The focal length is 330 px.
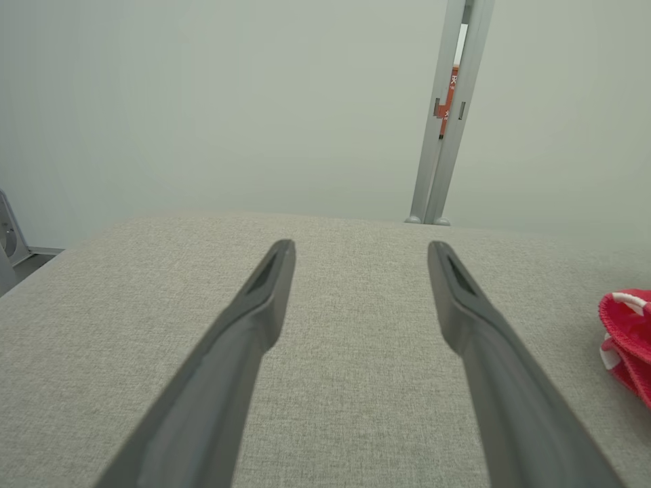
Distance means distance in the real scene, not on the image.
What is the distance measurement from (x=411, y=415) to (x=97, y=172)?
2.727 feet

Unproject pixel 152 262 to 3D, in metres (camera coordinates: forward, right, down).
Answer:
(0.349, -0.175, 0.019)

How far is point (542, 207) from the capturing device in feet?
2.36

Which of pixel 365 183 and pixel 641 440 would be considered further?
pixel 365 183

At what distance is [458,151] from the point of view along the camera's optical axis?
67.4cm

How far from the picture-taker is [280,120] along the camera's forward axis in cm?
67.2

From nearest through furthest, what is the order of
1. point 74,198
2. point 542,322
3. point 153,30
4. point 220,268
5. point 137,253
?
1. point 542,322
2. point 220,268
3. point 137,253
4. point 153,30
5. point 74,198

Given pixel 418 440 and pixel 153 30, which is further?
pixel 153 30

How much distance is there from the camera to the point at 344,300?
295 millimetres

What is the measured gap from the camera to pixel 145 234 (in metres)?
0.41

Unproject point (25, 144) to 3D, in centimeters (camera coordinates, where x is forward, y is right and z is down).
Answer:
(73.6, -65.5, -21.7)

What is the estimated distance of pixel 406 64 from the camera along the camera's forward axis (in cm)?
60.0

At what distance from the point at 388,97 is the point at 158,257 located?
506 millimetres

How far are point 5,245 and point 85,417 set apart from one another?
889 mm

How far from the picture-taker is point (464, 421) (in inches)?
8.09

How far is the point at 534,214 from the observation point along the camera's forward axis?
0.73 metres

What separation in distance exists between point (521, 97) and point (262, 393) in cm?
69.4

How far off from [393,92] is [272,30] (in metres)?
0.25

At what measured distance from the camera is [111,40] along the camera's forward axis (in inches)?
24.32

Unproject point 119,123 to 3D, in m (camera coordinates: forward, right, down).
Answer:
(0.699, -0.426, -0.250)

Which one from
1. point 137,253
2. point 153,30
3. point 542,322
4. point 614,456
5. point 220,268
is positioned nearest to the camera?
point 614,456

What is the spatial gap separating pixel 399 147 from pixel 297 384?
0.57m
